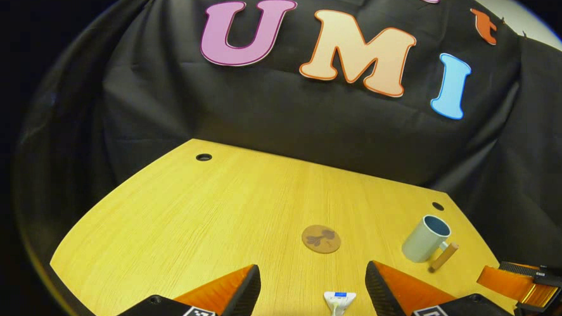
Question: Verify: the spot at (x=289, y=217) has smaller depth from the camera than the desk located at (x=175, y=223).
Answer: No.

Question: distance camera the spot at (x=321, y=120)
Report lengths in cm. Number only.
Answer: 58.8

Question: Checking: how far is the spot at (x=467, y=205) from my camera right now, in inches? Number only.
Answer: 21.8

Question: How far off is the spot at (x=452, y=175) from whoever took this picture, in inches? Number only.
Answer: 22.2

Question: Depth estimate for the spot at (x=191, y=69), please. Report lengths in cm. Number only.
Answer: 54.4

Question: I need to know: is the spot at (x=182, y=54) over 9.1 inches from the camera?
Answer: Yes.

